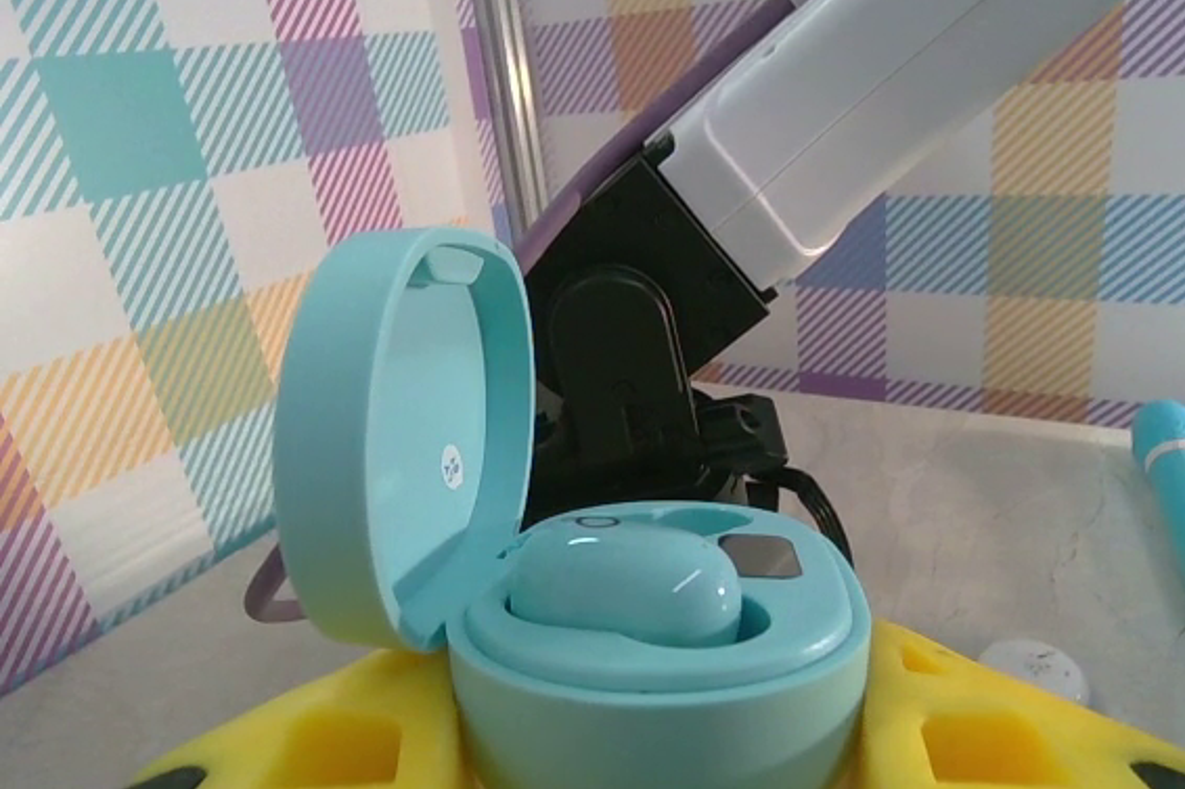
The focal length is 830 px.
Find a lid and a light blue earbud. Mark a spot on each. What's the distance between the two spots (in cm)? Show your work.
Lid: pixel (407, 381), depth ≈ 8.6 cm
Light blue earbud: pixel (597, 574), depth ≈ 6.8 cm
Gap across the image ≈ 2.6 cm
Depth gap = 8.6 - 6.8 = 1.8 cm
Straight-line distance = √(gap across the image² + depth gap²) = √(2.6² + 1.8²) = 3.2 cm
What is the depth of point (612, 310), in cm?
21.9
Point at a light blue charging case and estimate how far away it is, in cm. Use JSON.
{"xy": [635, 752], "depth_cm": 5.9}
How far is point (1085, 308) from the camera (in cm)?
68.6
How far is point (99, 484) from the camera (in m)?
0.540
